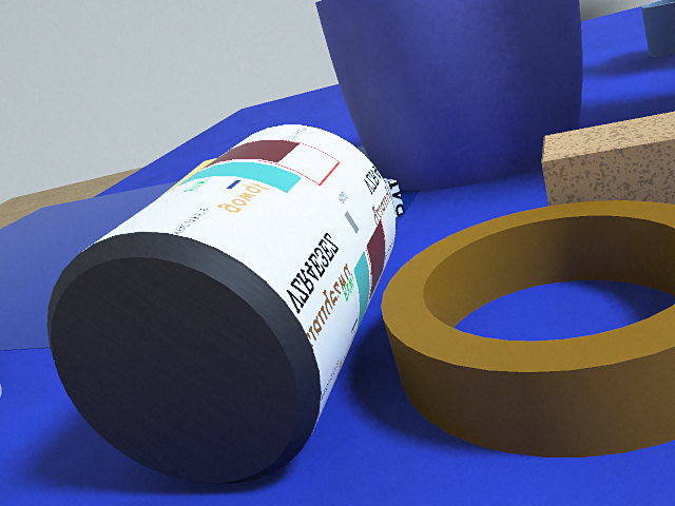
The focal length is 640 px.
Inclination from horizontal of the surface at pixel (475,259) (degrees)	90
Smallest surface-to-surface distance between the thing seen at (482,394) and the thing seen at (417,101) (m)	0.112
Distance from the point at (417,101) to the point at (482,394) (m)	0.212
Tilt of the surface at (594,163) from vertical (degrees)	0
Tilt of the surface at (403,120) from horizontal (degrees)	83
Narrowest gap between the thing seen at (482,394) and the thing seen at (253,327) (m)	0.004
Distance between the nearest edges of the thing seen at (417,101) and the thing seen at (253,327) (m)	0.108
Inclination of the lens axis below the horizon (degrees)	20
